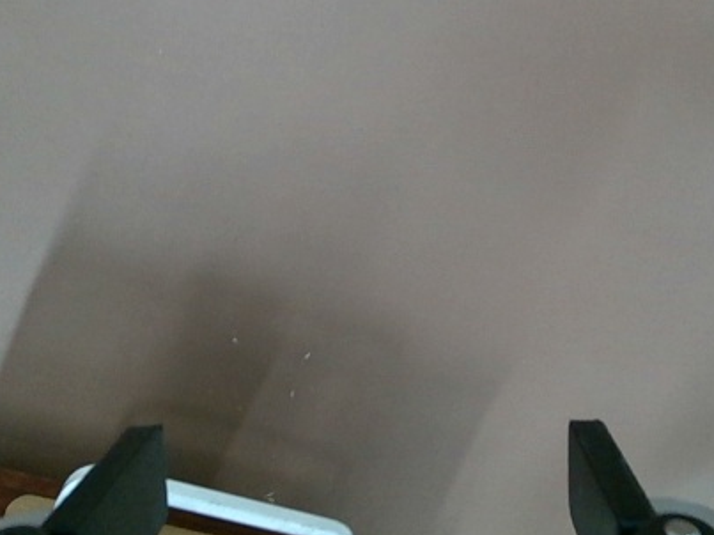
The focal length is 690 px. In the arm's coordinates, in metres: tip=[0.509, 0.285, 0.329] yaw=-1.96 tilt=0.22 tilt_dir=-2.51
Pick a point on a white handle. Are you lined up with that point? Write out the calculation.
White handle: pixel (215, 503)
Going straight down, the gripper lands at: (302, 167)
Gap right in the picture ≈ -0.060 m
Gap up in the picture ≈ -0.147 m
Picture right, in the arm's axes = (cos(yaw), sin(yaw)) = (cos(-1.96), sin(-1.96)) = (-0.379, -0.925)
Picture up, in the arm's axes = (-sin(yaw), cos(yaw)) = (0.925, -0.379)
Move = gap right × picture right + gap up × picture up = -0.060 × (-0.379, -0.925) + (-0.147) × (0.925, -0.379) = (-0.113, 0.111) m
Goal = tip + move = (0.509, 0.285) + (-0.113, 0.111) = (0.396, 0.396) m
Length of the move = √((-0.113)² + 0.111²) = 0.158 m
Lined up (within 0.02 m)? 0.158 ≥ 0.02, so no
